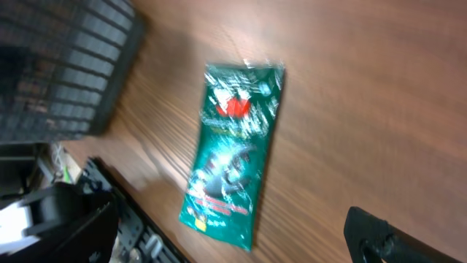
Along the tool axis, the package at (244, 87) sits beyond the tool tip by 31.9 centimetres.
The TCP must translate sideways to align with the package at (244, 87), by 1.9 centimetres right.
